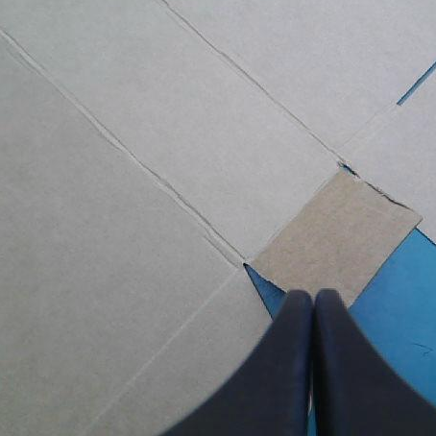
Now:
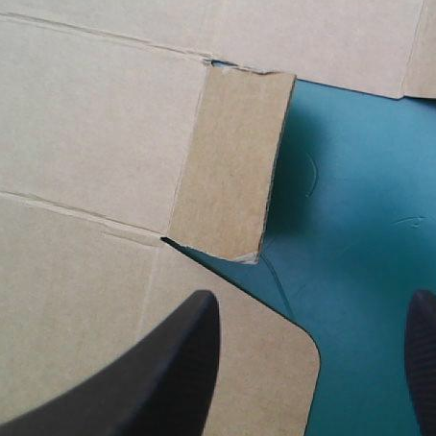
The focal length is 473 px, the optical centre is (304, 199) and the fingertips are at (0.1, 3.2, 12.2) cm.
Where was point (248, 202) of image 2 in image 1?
[347, 278]
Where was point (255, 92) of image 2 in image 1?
[382, 210]
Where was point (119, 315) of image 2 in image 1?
[179, 302]
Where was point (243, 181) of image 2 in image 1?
[348, 262]
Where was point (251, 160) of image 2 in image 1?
[362, 252]
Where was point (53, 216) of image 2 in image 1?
[172, 204]
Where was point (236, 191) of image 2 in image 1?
[338, 266]
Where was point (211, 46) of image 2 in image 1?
[349, 156]
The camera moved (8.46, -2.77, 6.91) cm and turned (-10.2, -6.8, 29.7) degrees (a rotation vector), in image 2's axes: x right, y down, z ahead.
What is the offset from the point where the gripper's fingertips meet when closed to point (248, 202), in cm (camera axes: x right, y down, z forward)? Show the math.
Same point in image 1: (347, 278)
Lens distortion: small
With the camera's turn undone = (347, 278) rotated by (10.2, 6.8, -29.7) degrees = (414, 151)
Disparity in x = 414 - 248 = 166 px
Pixels from centre = 414 - 304 = 110 px
Depth = (focal length * move right - pixels from centre * move ahead) / disparity = (473 * 8.46 - 110 * 6.91) / 166 = (4001.58 - 760.1) / 166 = 3241.48 / 166 = 19.5 cm
Right of the camera = (x - centre x) * depth / focal length = (248 - 304) * 19.5 / 473 = -2.3 cm
Down from the camera = (y - centre y) * depth / focal length = (202 - 199) * 19.5 / 473 = 0.1 cm
Offset = (right, down, depth) - fingertips = (-2.3, 0.1, 19.5) - (0.1, 3.2, 12.2) = (-2.4, -3.1, 7.3) cm
Between the fingers? no
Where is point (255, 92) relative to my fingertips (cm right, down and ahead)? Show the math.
Same point in image 1: (382, 210)
Lens distortion: small
With the camera's turn undone = (382, 210) rotated by (10.2, 6.8, -29.7) degrees = (414, 71)
Disparity in x = 414 - 255 = 159 px
Pixels from centre = 414 - 304 = 110 px
Depth = (focal length * move right - pixels from centre * move ahead) / disparity = (473 * 8.46 - 110 * 6.91) / 159 = (4001.58 - 760.1) / 159 = 3241.48 / 159 = 20.4 cm
Right of the camera = (x - centre x) * depth / focal length = (255 - 304) * 20.4 / 473 = -2.1 cm
Down from the camera = (y - centre y) * depth / focal length = (92 - 199) * 20.4 / 473 = -4.6 cm
Offset = (right, down, depth) - fingertips = (-2.1, -4.6, 20.4) - (0.1, 3.2, 12.2) = (-2.2, -7.8, 8.2) cm
Between the fingers? no
